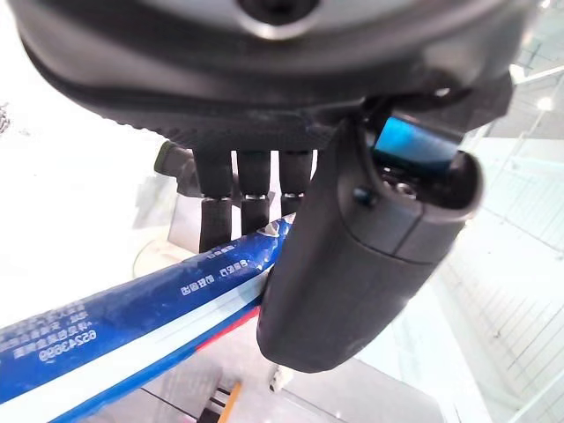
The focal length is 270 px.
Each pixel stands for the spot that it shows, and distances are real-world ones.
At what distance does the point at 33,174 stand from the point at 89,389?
43.9 centimetres

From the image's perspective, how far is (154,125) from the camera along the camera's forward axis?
0.209 ft

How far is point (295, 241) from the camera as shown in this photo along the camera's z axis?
6.6 centimetres

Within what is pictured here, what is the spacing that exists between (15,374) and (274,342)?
64mm

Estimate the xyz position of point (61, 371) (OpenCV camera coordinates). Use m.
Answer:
(-0.055, 0.038, 0.065)

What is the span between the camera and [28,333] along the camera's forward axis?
0.068 metres

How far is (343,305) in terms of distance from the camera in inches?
2.44

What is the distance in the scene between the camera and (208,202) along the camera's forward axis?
140mm

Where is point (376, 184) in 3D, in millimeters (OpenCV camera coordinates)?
(16, -6, 46)

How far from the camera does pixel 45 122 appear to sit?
34.6cm

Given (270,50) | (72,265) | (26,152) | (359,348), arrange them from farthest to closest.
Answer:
(72,265) → (26,152) → (359,348) → (270,50)

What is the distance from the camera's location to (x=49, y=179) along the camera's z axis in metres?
0.376

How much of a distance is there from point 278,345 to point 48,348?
2.37 inches

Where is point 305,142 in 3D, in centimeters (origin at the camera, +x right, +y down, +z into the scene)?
(0.7, -2.5, 8.6)

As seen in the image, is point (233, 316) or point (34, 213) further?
point (34, 213)

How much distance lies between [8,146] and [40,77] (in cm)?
9.6

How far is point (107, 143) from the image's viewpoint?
361mm

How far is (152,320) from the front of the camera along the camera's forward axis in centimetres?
8.0

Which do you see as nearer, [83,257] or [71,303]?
[71,303]

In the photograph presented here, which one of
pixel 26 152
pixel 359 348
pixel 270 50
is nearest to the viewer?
pixel 270 50

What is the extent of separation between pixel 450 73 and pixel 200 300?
0.088 metres

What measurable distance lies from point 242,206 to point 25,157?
386 millimetres

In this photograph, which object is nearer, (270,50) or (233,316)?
(270,50)
